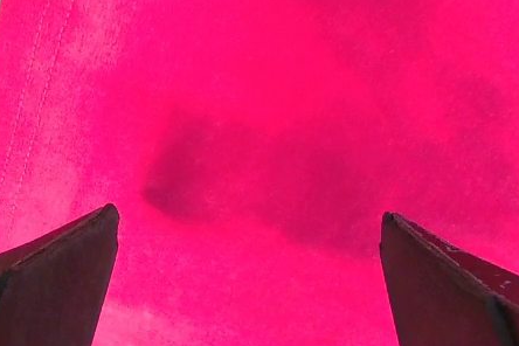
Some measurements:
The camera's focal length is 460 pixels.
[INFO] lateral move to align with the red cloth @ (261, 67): right 0.4 cm
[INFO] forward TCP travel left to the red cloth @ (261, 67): 3.8 cm
